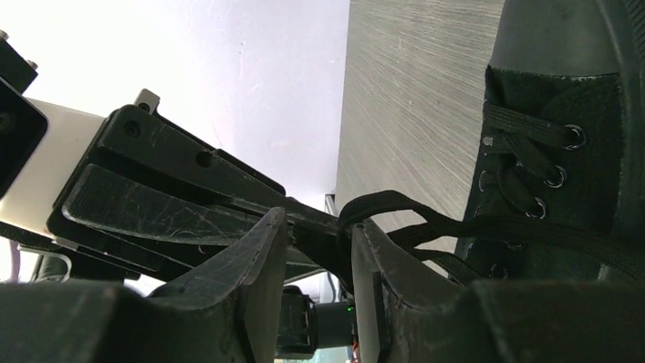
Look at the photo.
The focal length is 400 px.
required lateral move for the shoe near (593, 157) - right
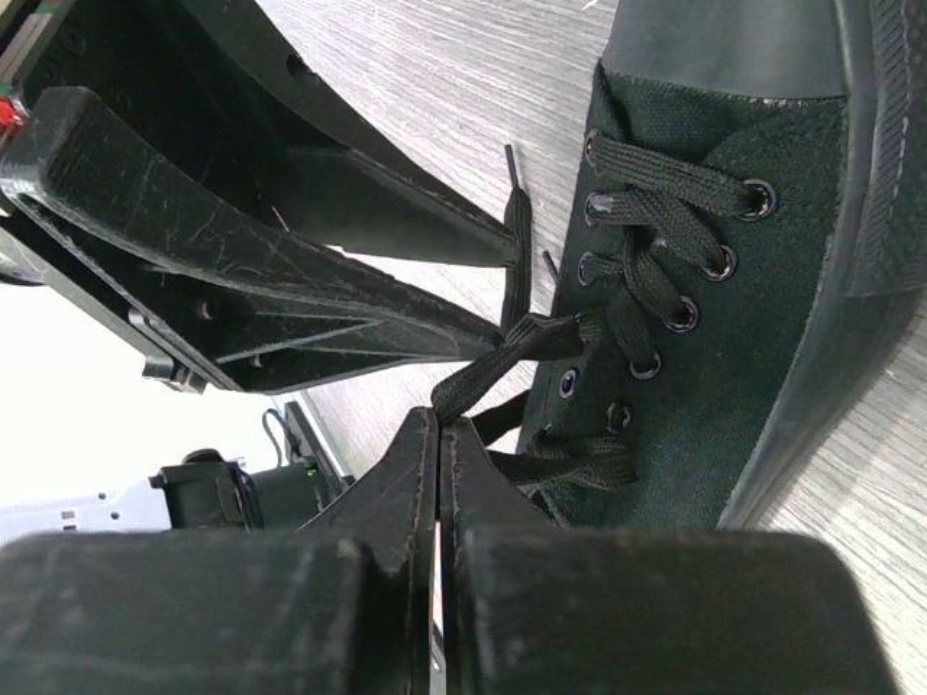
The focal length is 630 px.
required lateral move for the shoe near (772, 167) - right
